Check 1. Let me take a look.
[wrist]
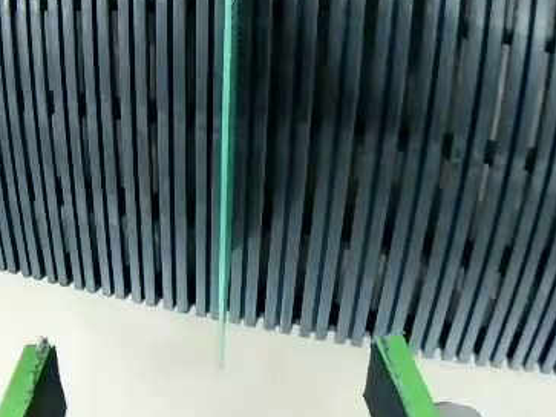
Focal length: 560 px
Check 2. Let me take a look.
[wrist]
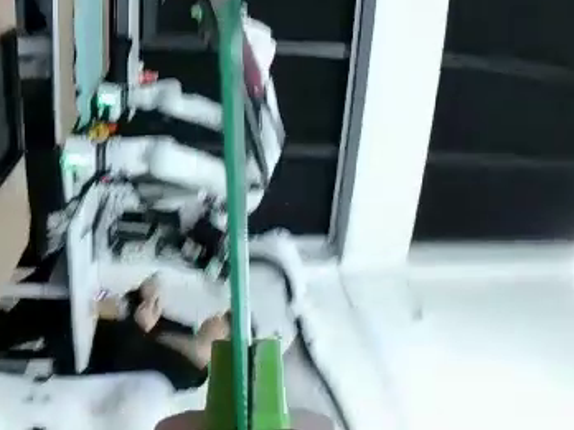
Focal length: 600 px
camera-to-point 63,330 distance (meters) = 2.43
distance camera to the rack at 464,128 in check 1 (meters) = 0.19
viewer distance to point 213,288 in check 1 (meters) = 0.24
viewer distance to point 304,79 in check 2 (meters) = 4.95
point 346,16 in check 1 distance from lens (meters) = 0.18
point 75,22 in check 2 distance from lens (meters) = 1.80
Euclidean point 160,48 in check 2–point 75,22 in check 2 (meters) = 2.95
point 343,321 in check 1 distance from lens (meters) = 0.24
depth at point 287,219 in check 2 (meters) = 5.54
